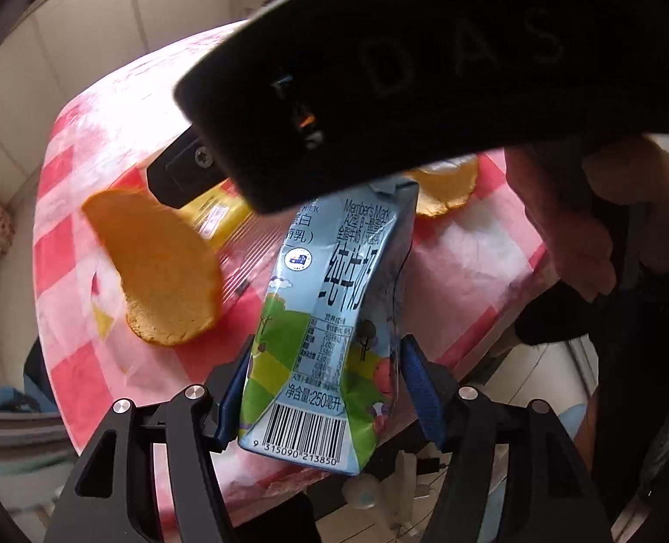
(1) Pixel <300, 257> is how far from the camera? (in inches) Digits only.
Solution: 4
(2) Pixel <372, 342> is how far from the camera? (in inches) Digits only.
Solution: 4
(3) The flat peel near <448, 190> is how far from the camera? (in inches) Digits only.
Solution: 7
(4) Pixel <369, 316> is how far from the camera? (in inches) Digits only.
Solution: 4
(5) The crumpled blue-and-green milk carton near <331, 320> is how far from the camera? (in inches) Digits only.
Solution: 4
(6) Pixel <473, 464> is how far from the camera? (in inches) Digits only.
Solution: 2
